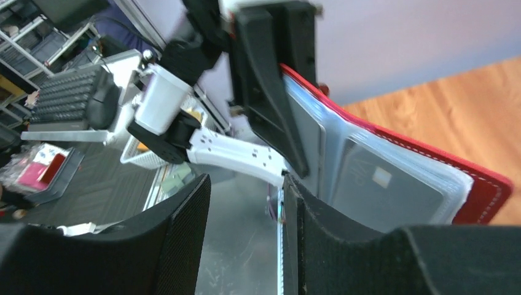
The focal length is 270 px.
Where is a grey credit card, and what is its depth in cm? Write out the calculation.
Location: (384, 198)
Opposite edges: (339, 174), (434, 215)
Apparent span = √((434 − 339)² + (215 − 174)²) = 103 px
Actual span ≈ 5.4 cm
Distance = focal length × actual span / apparent span = 270 × 5.4 / 103 = 14.2 cm
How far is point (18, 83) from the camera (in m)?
3.457
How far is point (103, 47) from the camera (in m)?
1.096
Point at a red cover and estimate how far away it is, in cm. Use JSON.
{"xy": [491, 192], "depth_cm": 10.7}
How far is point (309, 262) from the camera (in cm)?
7.7
